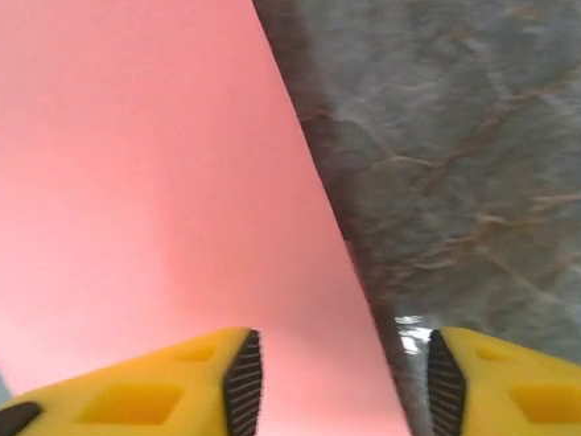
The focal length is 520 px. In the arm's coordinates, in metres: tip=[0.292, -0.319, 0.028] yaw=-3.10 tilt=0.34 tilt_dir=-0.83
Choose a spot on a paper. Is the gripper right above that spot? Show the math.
Paper: at (124, 202)
Going straight down, the gripper lands at: (359, 313)
Offset right in the image ≈ -0.052 m
Offset up in the image ≈ 0.021 m
Image right, in the arm's axes = (cos(yaw), sin(yaw)) = (cos(-3.10), sin(-3.10)) = (-0.999, -0.042)
Image up, in the arm's axes = (-sin(yaw), cos(yaw)) = (0.042, -0.999)
Move = offset right * image right + offset up * image up = -0.052 * (-0.999, -0.042) + 0.021 * (0.042, -0.999) = (0.053, -0.019) m
New position = tip + move = (0.292, -0.319) + (0.053, -0.019) = (0.345, -0.338) m
Length of the move = sqrt(0.053^2 + (-0.019)^2) = 0.056 m
Lined up (within 0.02 m)? 0.056 >= 0.02, so no
